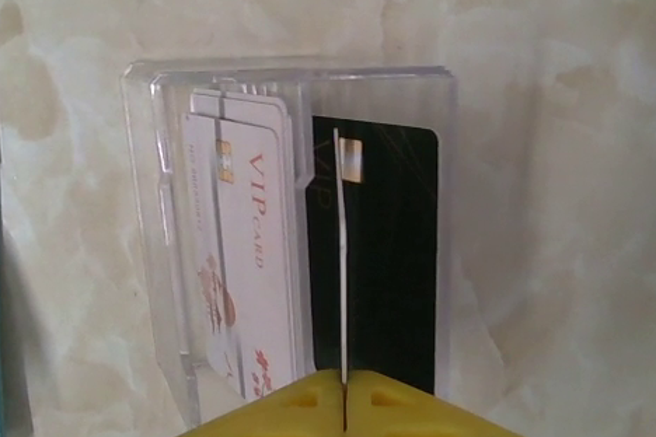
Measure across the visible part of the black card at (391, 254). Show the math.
Real span: about 3.0 cm
Edges: (309, 254), (436, 254)
Span in the image = 436 - 309 = 127 px
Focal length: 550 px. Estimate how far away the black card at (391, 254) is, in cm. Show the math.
Distance = focal length * real span / span in the image = 550 * 3.0 / 127 = 13.0 cm
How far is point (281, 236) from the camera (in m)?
0.13
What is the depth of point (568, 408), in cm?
22.3
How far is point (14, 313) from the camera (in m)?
0.18
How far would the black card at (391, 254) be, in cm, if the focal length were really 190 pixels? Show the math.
Distance = focal length * real span / span in the image = 190 * 3.0 / 127 = 4.5 cm
